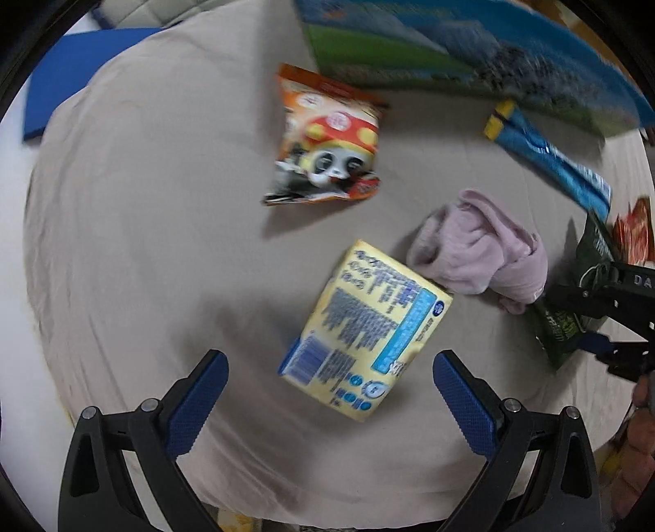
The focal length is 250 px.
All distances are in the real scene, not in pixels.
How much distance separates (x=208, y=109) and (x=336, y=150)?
6.38 inches

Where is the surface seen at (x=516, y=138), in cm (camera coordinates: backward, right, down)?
(-14.7, 16.1, -11.9)

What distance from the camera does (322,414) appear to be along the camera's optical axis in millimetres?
207

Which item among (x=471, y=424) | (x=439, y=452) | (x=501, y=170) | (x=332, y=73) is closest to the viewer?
(x=471, y=424)

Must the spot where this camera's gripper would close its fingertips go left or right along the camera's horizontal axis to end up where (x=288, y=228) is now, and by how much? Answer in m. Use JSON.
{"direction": "left", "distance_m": 0.032}

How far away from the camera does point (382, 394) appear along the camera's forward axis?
0.489 feet

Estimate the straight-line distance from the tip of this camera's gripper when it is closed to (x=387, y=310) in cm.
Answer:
3.9

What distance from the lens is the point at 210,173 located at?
0.198 m

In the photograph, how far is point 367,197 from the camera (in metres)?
0.185

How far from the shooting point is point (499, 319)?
18.3 centimetres

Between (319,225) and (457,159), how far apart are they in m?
0.129

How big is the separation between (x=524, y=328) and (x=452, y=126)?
19.4 centimetres

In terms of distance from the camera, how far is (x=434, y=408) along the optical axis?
19.6cm

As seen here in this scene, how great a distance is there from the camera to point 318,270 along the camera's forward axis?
0.643 ft

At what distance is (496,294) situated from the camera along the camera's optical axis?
18.2 centimetres

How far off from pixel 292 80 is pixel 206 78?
155mm

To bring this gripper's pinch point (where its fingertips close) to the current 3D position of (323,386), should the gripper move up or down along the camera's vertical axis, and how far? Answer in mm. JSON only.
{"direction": "down", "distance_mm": 36}

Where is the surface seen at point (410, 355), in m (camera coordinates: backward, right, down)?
(-0.145, 0.050, 0.049)

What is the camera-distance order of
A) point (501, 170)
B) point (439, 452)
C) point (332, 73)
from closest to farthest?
point (332, 73)
point (501, 170)
point (439, 452)

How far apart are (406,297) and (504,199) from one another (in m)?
0.135

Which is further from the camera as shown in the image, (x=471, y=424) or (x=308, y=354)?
(x=308, y=354)

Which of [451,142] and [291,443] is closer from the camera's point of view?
[451,142]

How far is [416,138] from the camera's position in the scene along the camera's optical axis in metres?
0.175

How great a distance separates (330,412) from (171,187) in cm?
26.4

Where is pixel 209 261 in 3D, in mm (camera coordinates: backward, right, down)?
(-205, -105, -14)

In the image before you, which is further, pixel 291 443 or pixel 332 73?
pixel 291 443

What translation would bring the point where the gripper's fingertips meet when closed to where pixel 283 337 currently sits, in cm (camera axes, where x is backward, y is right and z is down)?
(-7.3, -3.8, 1.5)
